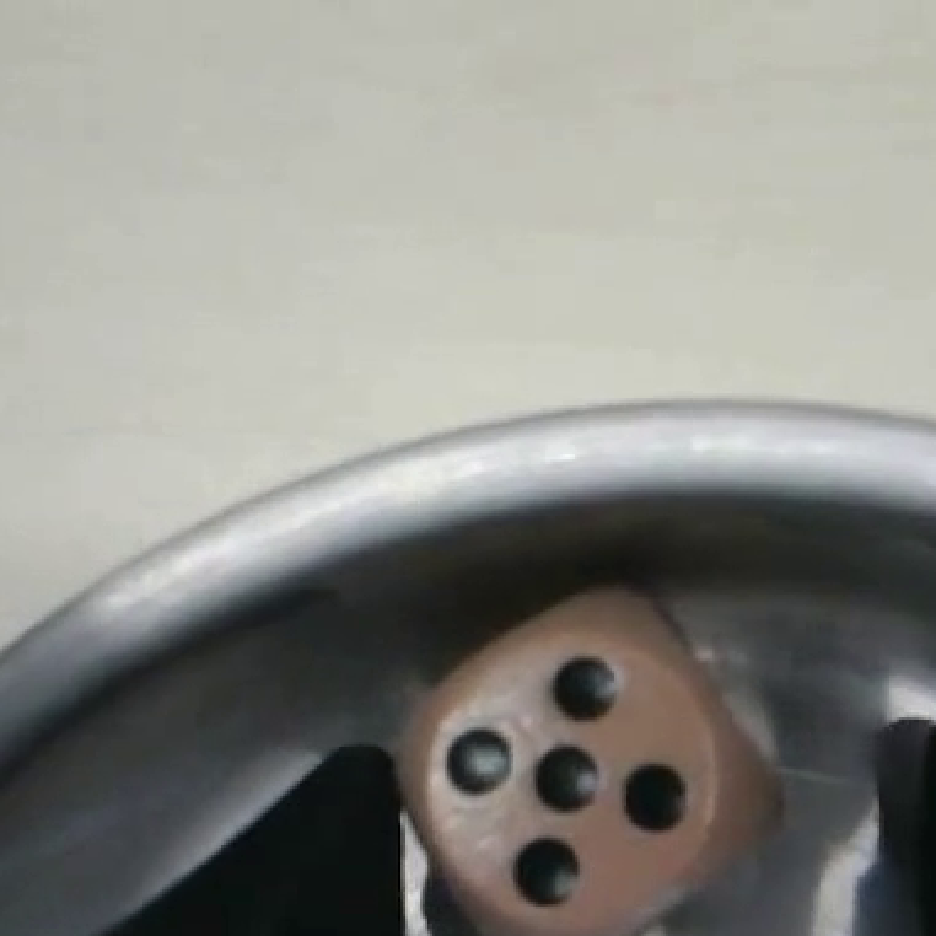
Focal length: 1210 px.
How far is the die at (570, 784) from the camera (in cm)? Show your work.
Actual size: about 2.9 cm
Opposite edges: (443, 875), (711, 684)
Apparent size = sqrt((711 - 443)^2 + (875 - 684)^2) = 329 px
Distance from the camera = focal length * actual size / apparent size = 1210 * 2.9 / 329 = 10.7 cm
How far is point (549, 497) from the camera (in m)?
0.099
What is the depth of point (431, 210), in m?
0.149
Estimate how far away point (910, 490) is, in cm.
9.5
